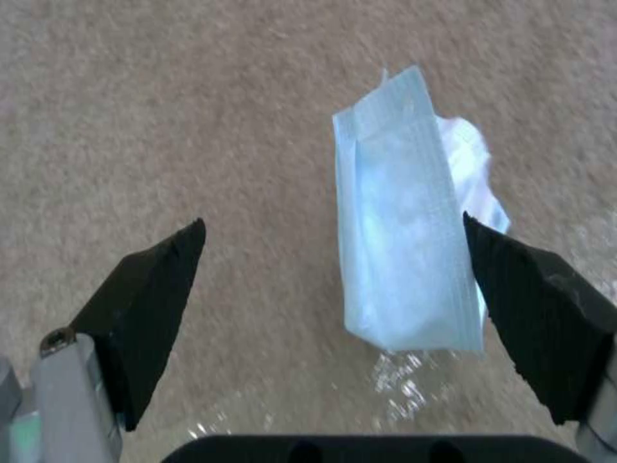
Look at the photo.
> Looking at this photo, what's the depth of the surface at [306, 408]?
Depth: 15.6 centimeters.
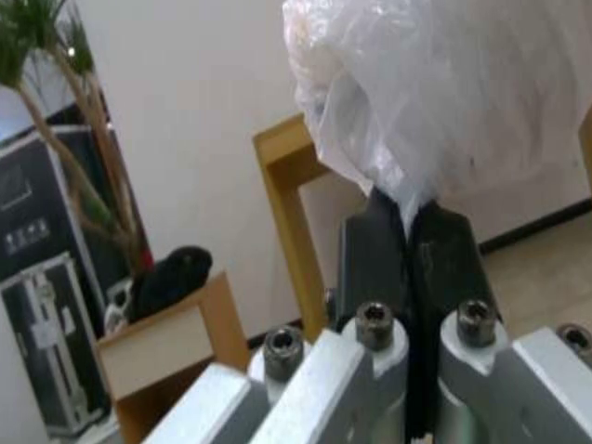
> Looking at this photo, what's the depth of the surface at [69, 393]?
Depth: 252.9 centimeters.
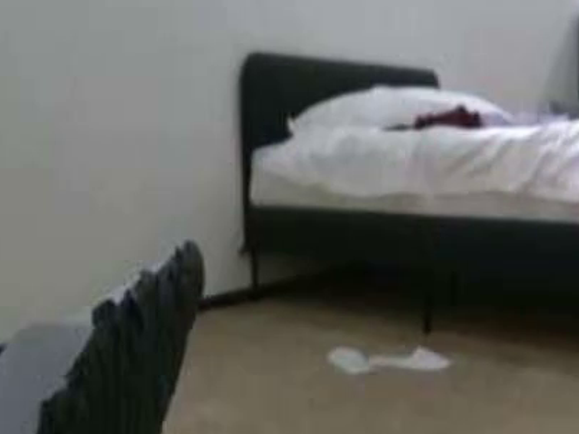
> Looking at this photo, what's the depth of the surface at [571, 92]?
Depth: 525.4 centimeters.
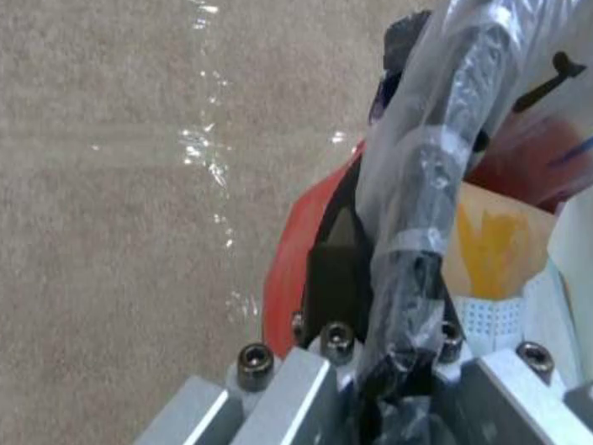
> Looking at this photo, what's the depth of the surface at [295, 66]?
Depth: 59.1 centimeters.
